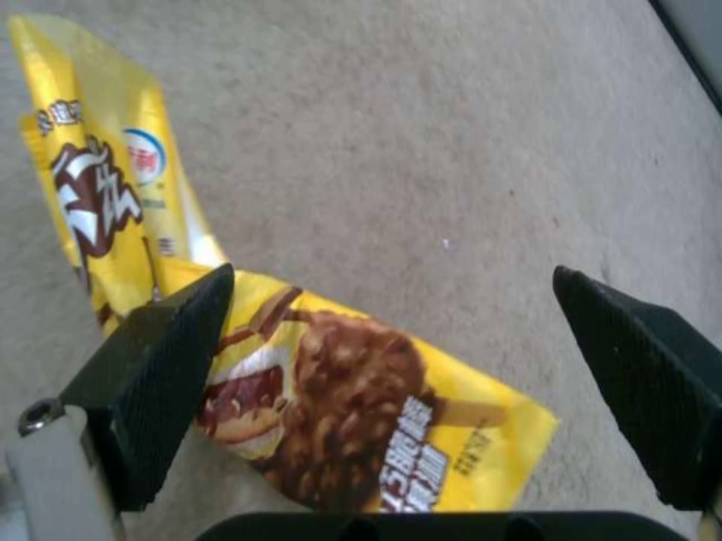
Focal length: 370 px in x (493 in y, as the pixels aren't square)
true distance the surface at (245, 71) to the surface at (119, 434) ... 6.1 in
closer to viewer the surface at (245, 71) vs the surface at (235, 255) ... the surface at (235, 255)
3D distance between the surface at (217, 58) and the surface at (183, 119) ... 1.3 in
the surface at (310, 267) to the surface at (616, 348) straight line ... 4.9 in
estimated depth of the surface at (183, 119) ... 6.5 in
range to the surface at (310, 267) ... 7.0 in
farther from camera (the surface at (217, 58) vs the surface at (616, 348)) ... the surface at (217, 58)
